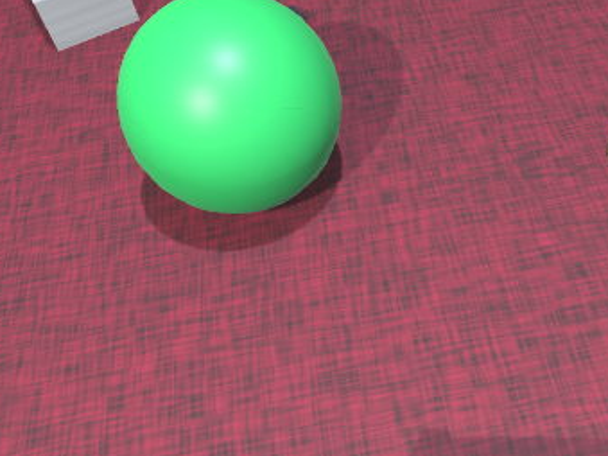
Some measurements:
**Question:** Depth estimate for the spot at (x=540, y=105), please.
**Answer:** 27.6 centimetres

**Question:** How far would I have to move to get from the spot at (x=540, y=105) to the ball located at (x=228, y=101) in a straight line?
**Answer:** 11.8 centimetres

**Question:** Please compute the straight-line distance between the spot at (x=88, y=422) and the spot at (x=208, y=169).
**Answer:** 7.7 centimetres

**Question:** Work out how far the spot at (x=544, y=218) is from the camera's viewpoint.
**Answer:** 24.2 centimetres

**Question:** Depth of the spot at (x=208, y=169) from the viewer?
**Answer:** 22.7 centimetres

